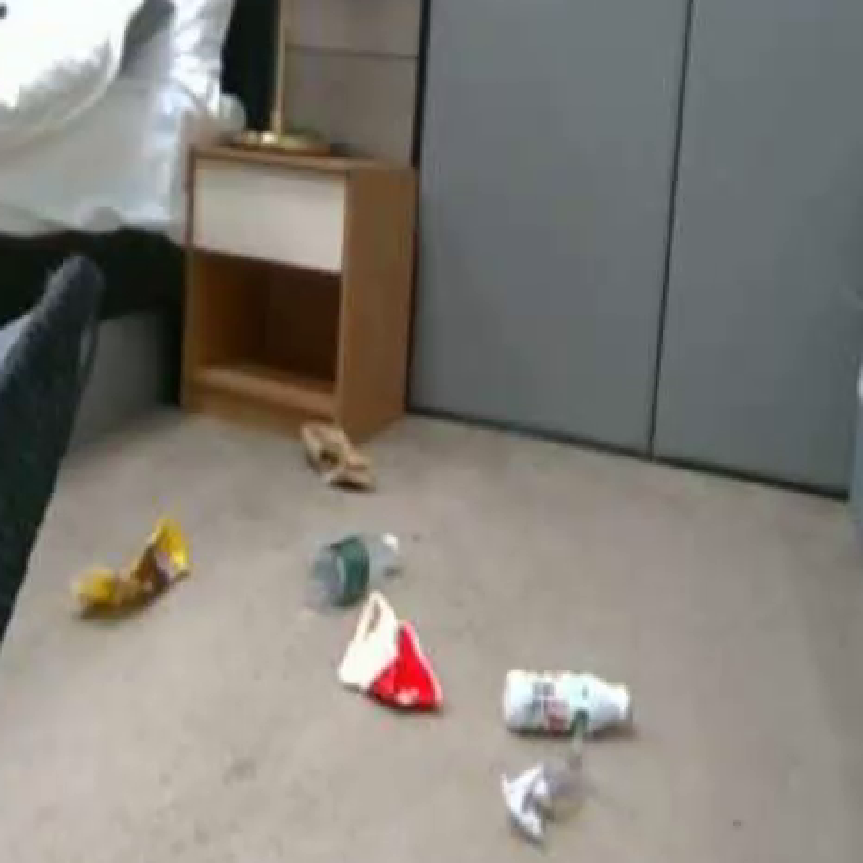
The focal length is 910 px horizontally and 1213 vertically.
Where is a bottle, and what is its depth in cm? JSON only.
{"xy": [545, 702], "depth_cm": 97.7}
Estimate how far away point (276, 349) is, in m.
2.16
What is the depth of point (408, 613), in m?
1.22
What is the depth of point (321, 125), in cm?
208.8
